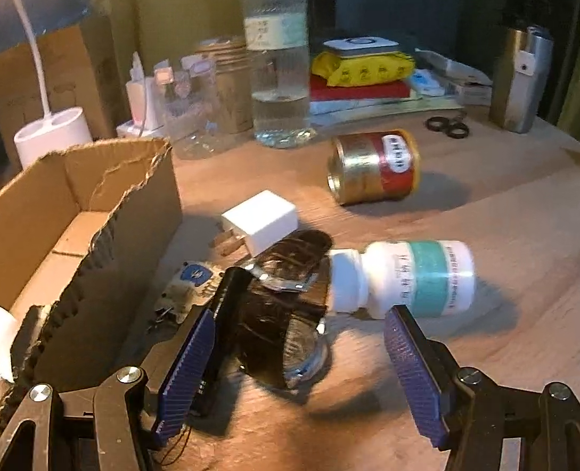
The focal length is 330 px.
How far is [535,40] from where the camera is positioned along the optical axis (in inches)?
10.81

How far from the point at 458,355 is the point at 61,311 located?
0.637 ft

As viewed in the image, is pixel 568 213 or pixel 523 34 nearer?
pixel 568 213

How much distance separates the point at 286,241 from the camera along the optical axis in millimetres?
142

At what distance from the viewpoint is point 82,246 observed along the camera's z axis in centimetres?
22.5

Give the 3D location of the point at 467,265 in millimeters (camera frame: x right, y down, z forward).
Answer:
(92, 16, 152)

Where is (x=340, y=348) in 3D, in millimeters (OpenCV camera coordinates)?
(27, 60, 166)

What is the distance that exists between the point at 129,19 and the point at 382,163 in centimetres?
40.5

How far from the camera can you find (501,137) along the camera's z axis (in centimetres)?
36.3

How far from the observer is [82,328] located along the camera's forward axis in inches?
4.87

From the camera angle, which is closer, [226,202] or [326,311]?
[326,311]

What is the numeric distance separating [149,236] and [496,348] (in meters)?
0.219

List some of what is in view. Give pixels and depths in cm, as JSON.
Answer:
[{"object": "wooden desk", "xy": [542, 216], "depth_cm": 23.9}]

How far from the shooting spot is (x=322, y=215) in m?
0.254

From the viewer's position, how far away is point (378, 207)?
0.848 ft

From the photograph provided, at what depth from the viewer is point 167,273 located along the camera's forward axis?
21.1 centimetres

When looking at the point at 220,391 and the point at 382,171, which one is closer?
the point at 220,391

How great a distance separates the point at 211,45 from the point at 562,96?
42.05 inches
